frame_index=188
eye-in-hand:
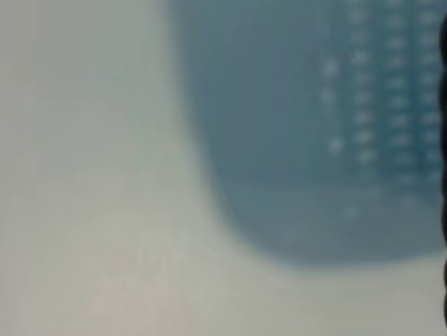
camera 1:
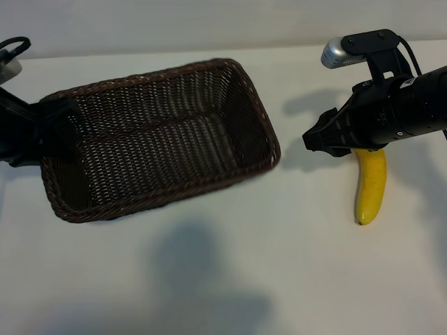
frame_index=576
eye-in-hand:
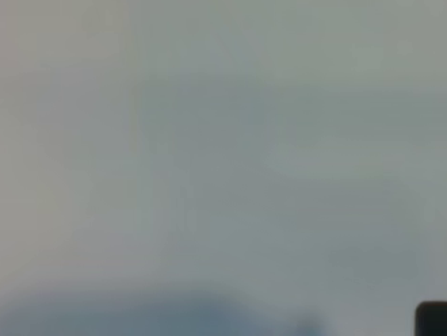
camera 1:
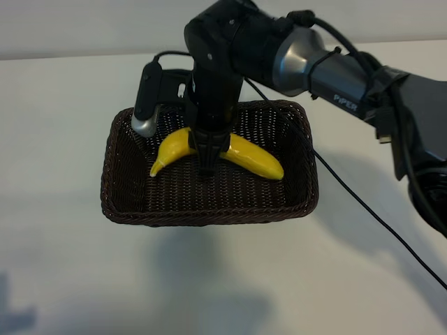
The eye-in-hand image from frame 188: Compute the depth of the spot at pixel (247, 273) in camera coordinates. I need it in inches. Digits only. 8.3
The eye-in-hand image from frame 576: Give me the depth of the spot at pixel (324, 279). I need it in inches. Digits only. 11.3
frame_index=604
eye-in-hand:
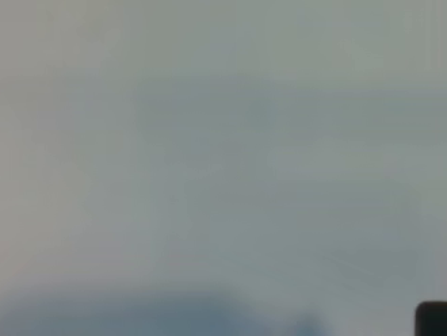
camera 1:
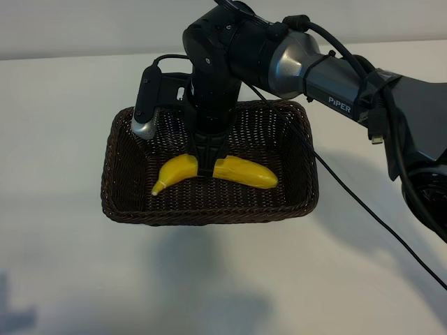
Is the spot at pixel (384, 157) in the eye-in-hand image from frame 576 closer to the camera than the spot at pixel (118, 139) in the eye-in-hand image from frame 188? No.
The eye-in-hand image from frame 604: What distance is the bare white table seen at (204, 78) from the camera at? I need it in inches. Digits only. 13.4
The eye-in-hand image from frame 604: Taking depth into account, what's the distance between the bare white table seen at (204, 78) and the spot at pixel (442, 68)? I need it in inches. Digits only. 4.6
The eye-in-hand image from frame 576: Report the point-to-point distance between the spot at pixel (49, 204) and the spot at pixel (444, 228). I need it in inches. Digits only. 6.7
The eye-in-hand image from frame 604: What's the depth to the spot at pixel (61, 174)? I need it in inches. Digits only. 12.7
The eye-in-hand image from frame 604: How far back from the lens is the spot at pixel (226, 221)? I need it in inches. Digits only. 11.9
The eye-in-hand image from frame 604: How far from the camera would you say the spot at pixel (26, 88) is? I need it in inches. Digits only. 13.7
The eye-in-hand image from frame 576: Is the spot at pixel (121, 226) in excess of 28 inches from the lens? No.
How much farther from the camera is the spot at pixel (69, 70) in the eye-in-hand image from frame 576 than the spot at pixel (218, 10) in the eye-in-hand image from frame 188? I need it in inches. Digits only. 6.9
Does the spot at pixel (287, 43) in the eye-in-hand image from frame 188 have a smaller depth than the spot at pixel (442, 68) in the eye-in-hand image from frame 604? Yes.
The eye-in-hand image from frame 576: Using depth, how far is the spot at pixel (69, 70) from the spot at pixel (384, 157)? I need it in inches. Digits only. 6.2
